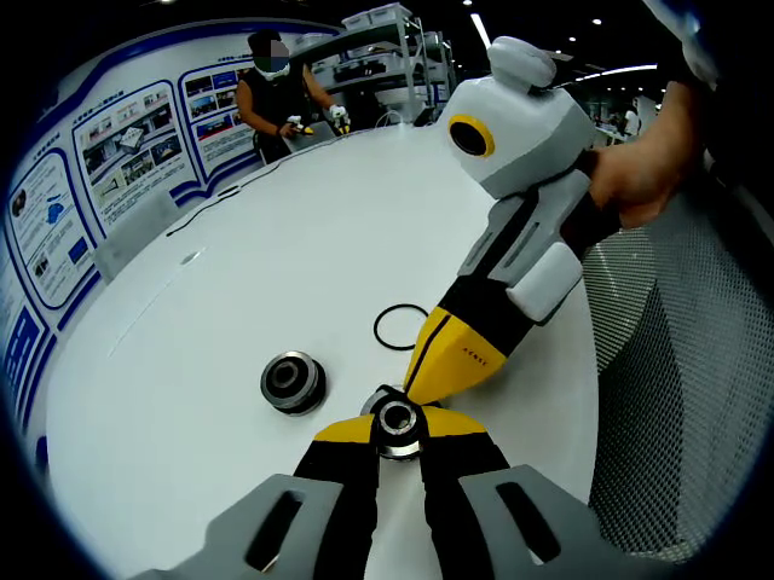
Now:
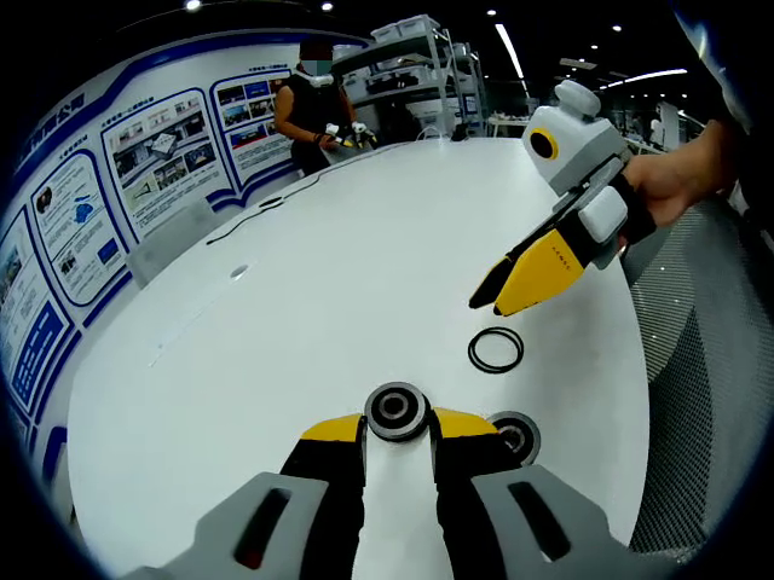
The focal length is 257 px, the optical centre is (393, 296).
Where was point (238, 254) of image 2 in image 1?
[193, 243]
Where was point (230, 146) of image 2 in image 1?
[196, 138]
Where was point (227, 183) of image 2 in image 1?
[193, 175]
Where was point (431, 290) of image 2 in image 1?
[351, 264]
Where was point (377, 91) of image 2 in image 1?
[344, 79]
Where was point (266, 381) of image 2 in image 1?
[194, 357]
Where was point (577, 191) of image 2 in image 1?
moved
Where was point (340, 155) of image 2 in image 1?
[300, 143]
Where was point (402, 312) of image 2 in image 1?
[318, 286]
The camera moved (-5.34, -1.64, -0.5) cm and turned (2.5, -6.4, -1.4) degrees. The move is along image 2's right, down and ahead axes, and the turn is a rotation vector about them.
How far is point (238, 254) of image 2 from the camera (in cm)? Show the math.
In image 1: (193, 243)
Lens distortion: too large to triangulate
Estimated depth ≈ 49.6 cm
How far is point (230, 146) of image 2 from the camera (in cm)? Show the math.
In image 1: (196, 138)
Lens distortion: too large to triangulate
Estimated depth ≈ 158.0 cm
